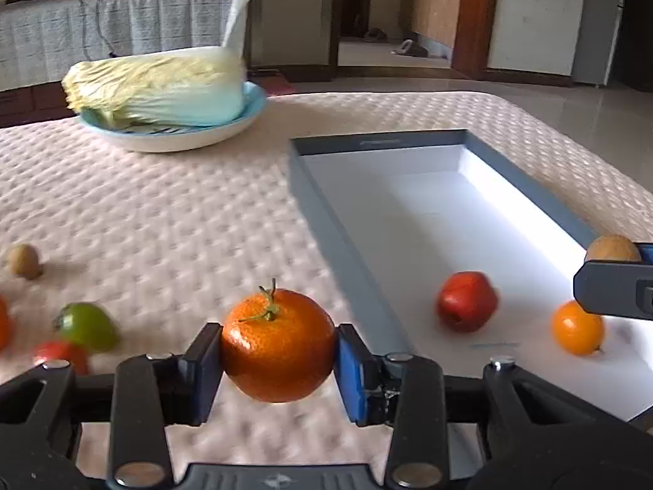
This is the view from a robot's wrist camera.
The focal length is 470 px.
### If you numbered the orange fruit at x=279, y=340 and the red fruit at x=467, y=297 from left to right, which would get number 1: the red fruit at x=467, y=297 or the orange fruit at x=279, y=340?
The orange fruit

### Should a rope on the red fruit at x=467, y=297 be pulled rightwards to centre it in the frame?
No

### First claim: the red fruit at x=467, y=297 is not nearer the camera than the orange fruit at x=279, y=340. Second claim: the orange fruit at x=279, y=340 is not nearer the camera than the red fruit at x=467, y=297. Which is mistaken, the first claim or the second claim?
The second claim

